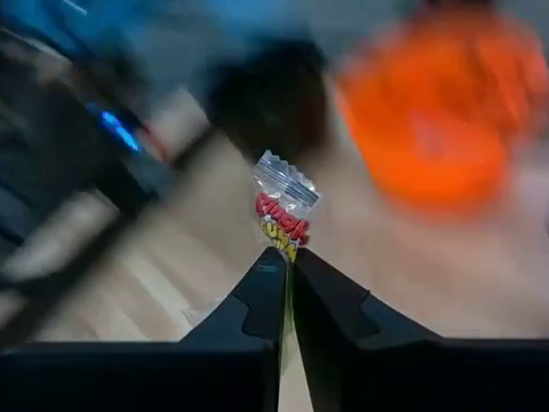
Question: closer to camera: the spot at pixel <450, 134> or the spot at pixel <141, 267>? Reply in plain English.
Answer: Looks like the spot at pixel <450, 134>.

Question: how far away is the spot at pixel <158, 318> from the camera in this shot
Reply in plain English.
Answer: I'd estimate 45.7 cm.

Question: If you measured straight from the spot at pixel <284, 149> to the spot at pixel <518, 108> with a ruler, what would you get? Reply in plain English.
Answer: Somewhere around 26.9 cm.

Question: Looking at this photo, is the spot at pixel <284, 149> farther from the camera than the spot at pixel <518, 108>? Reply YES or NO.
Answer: YES

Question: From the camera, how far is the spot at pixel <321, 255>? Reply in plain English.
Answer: About 42.8 cm.

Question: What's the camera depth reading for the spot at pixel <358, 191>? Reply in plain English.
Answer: Roughly 46.0 cm from the viewpoint.

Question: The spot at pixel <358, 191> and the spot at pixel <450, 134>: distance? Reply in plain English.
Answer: Roughly 15.7 cm.

